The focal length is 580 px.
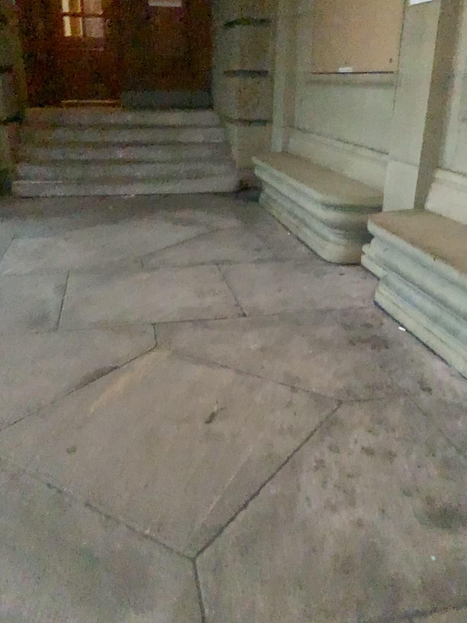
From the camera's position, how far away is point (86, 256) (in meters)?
4.22

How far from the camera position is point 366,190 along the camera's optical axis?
13.4 ft

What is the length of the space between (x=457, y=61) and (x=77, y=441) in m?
2.73

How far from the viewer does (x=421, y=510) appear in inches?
68.9

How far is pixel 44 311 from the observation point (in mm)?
3255

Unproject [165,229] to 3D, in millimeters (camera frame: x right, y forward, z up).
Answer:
(-577, 4981, 700)

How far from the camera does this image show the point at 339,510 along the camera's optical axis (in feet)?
5.75

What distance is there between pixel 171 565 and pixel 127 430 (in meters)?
0.70

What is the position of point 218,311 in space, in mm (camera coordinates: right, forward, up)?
(-86, 3260, -3)

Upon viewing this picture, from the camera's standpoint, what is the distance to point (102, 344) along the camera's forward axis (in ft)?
9.39

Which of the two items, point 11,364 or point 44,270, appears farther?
point 44,270

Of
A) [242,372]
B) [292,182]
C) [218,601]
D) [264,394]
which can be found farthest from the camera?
[292,182]

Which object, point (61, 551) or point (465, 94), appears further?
point (465, 94)

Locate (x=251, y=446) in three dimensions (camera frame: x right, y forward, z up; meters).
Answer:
(0.06, 2.07, -0.48)

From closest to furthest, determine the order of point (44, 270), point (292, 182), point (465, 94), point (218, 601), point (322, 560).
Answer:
point (218, 601)
point (322, 560)
point (465, 94)
point (44, 270)
point (292, 182)

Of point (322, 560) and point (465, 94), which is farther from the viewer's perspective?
point (465, 94)

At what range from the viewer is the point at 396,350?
2802 mm

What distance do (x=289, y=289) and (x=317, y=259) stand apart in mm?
693

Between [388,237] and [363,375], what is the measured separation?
2.83ft

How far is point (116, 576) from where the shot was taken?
1524 millimetres

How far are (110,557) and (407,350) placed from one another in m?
1.76

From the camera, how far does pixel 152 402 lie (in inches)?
93.1

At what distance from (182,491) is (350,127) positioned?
367 centimetres
